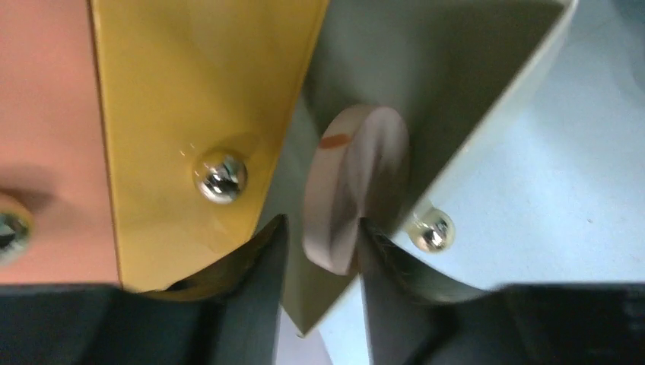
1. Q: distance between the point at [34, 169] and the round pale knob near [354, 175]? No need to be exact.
Approximately 100mm.
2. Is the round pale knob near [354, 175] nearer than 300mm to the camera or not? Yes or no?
Yes.
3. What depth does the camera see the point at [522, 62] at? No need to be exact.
Approximately 92mm.
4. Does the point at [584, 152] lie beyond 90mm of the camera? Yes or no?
Yes.
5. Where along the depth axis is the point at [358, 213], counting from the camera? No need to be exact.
Approximately 131mm.
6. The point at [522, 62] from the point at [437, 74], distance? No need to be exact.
Approximately 28mm.
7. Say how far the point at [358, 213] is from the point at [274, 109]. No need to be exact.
Approximately 59mm.
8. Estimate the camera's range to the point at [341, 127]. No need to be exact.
Approximately 123mm.
